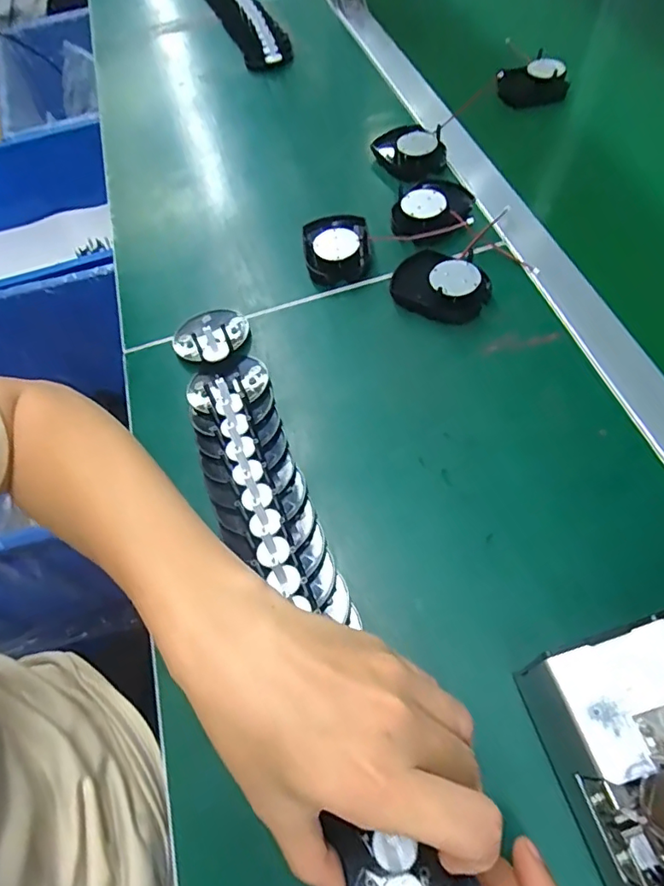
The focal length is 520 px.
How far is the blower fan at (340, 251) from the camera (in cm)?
46.6
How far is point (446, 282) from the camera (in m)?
0.41
